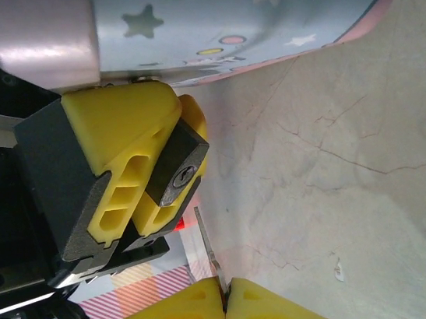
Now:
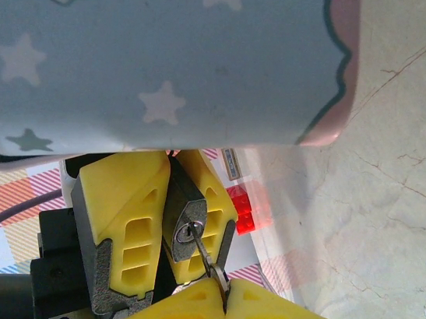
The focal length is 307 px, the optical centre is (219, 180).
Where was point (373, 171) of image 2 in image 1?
[293, 140]
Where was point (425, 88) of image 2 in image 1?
[339, 46]
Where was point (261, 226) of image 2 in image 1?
[190, 222]
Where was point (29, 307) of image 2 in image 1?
out of view
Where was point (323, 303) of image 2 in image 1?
hidden
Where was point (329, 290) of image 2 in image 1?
[252, 275]
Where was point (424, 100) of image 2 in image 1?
[337, 59]
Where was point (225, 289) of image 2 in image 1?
on the gripper
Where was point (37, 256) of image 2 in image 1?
out of view
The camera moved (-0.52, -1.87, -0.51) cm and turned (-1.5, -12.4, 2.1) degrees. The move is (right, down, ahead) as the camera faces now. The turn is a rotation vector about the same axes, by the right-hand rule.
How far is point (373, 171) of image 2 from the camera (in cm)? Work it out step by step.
In image 1: (293, 140)
Lens distortion: small
Without the rotation = (293, 140) rotated by (1.5, 12.4, -2.1) degrees = (367, 124)
Disparity in y = 124 - 171 = -47 px
Pixels from centre = 124 - 180 = -56 px
Depth = (focal length * move down - pixels from centre * move ahead) / disparity = (307 * (-1.87) - (-56) * (-0.51)) / (-47) = (-574.09 - 28.56) / (-47) = -602.65 / (-47) = 12.8 cm
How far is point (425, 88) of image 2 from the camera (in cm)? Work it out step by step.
In image 1: (339, 46)
Lens distortion: small
Without the rotation = (339, 46) rotated by (1.5, 12.4, -2.1) degrees = (420, 13)
Disparity in y = 13 - 88 = -75 px
Pixels from centre = 13 - 180 = -167 px
Depth = (focal length * move down - pixels from centre * move ahead) / disparity = (307 * (-1.87) - (-167) * (-0.51)) / (-75) = (-574.09 - 85.17) / (-75) = -659.26 / (-75) = 8.8 cm
